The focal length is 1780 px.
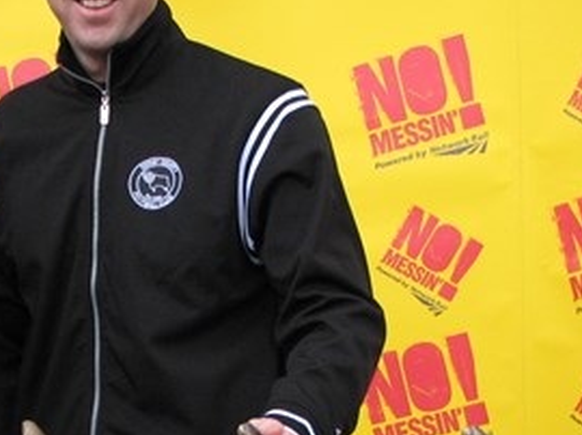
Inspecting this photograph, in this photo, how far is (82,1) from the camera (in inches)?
103

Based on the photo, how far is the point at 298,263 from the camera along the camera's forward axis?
2466mm

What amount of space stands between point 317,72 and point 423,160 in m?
0.31

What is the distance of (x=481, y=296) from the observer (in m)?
4.00

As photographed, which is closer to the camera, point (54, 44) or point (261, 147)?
point (261, 147)

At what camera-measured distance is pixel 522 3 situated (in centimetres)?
405

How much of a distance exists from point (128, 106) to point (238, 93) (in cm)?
17

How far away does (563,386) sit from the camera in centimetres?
395

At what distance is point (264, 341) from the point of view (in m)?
2.56

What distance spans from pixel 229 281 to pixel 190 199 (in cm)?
13

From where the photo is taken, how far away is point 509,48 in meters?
4.05

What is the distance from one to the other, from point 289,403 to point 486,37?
6.60ft

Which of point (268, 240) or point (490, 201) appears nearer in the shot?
point (268, 240)

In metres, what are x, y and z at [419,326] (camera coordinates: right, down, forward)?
(0.29, 0.25, 4.03)

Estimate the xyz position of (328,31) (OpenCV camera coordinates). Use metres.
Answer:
(0.08, -0.42, 4.07)

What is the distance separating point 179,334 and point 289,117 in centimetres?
36

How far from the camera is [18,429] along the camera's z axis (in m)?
2.69

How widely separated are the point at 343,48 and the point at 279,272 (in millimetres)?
1652

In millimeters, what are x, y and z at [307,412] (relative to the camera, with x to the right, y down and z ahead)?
(21, 242, 2203)

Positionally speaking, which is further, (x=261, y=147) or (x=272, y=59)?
(x=272, y=59)

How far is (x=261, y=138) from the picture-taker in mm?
2579
